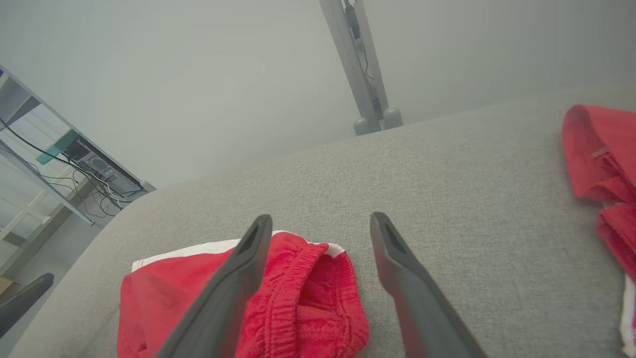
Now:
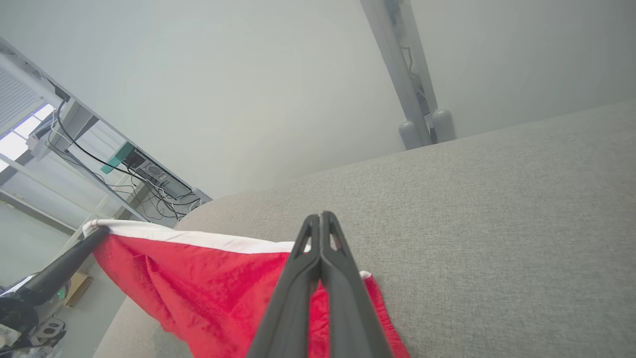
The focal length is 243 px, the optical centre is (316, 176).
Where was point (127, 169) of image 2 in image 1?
[68, 160]
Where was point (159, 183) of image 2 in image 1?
[104, 178]
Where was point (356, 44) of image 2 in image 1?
[314, 38]
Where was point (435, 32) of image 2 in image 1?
[385, 32]
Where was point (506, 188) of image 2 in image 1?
[434, 159]
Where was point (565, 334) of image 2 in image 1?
[474, 270]
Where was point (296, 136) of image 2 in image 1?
[254, 128]
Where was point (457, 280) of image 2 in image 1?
hidden
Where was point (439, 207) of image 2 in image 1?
[377, 177]
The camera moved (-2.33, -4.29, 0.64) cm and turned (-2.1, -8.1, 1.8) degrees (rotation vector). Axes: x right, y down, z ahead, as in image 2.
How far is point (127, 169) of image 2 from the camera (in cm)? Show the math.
In image 1: (68, 160)
Lens distortion: too large to triangulate
Depth ≈ 120.8 cm
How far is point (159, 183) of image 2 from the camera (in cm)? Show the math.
In image 1: (104, 178)
Lens distortion: small
Corrected for the turn = (104, 178) rotated by (2.1, 8.1, -1.8) degrees = (158, 175)
Parallax in y = 175 − 183 = -8 px, too small to triangulate
Depth ≈ 128.3 cm
